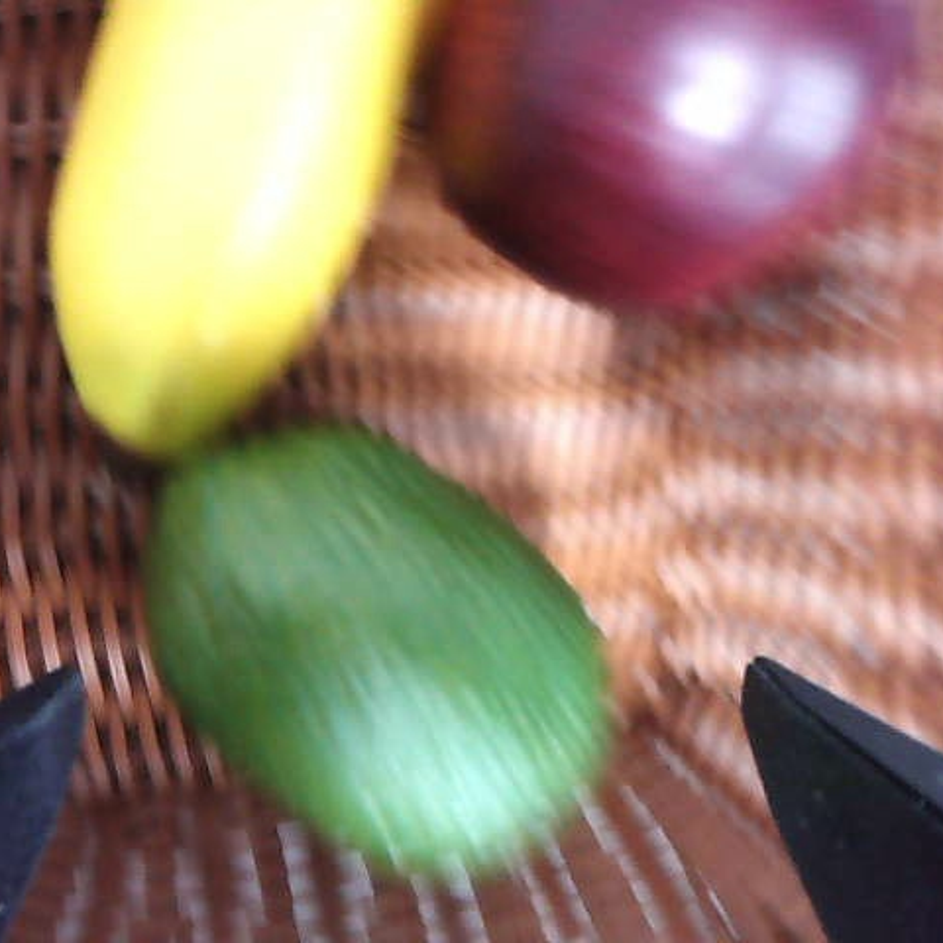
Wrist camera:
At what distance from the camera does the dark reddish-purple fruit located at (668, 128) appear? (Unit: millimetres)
110 millimetres
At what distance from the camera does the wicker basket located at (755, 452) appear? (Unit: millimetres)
168 millimetres
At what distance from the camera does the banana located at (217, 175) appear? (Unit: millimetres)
114 millimetres
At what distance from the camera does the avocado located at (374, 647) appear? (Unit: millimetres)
118 millimetres
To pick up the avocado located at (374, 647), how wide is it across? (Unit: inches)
2.1 inches
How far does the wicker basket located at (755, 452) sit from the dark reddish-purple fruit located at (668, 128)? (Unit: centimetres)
7.7 centimetres
